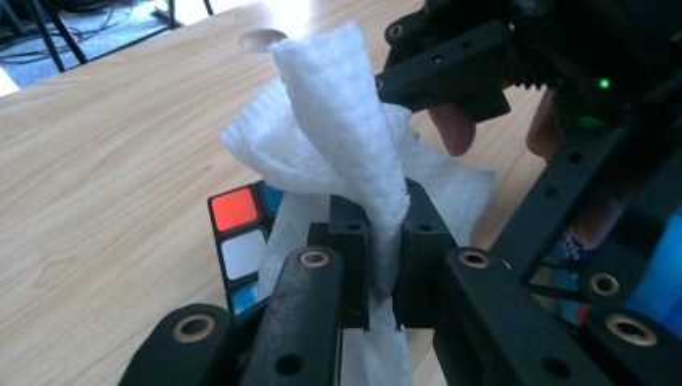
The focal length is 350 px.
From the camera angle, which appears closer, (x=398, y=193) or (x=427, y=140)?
(x=398, y=193)

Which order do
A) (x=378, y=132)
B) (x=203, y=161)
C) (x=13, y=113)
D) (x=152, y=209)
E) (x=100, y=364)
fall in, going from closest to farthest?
1. (x=378, y=132)
2. (x=100, y=364)
3. (x=152, y=209)
4. (x=203, y=161)
5. (x=13, y=113)

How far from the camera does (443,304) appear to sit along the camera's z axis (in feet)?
0.248

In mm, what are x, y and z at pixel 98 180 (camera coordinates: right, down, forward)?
(-158, -8, 227)

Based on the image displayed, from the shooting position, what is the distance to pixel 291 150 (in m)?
0.097

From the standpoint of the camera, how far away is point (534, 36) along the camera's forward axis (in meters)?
0.098

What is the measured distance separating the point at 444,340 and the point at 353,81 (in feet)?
0.191

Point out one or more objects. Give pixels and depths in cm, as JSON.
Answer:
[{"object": "colour cube", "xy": [237, 242], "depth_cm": 14.2}, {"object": "white wet wipe", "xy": [338, 121], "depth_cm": 7.3}]

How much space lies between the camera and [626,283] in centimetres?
7.6

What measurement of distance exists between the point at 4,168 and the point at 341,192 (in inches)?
10.50

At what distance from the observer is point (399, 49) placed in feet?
0.439

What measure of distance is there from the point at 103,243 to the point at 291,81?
184mm

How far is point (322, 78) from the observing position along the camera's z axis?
7.0cm

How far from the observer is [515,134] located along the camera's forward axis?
0.868ft

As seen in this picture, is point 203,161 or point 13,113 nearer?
point 203,161

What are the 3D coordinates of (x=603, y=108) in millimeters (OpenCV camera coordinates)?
(64, -21, 84)

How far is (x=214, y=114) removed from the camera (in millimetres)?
272

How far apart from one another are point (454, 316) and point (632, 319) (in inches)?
1.13
